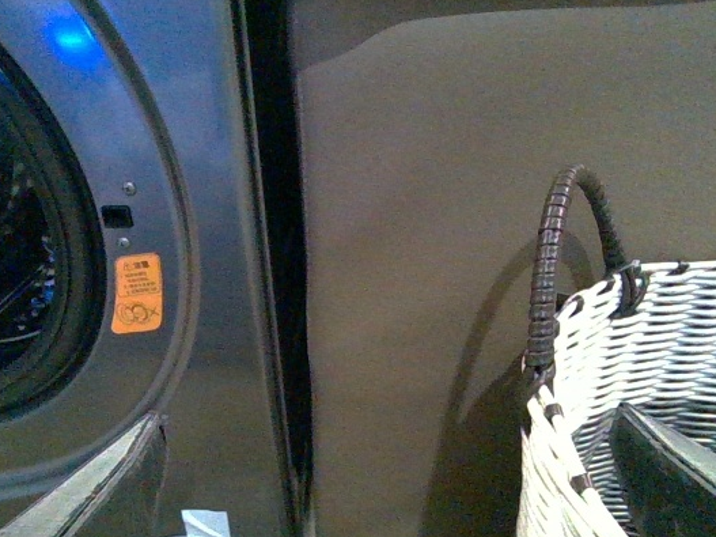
Operator: Tell me whether the white woven basket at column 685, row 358 is left or right of the end effector.
Robot: Relative to my fingers, the white woven basket is on my right.
Operator: What's the remaining forward stroke to the white woven basket?
Robot: Measured along the approach axis, the fingertips are short of the white woven basket by 25.4 centimeters.
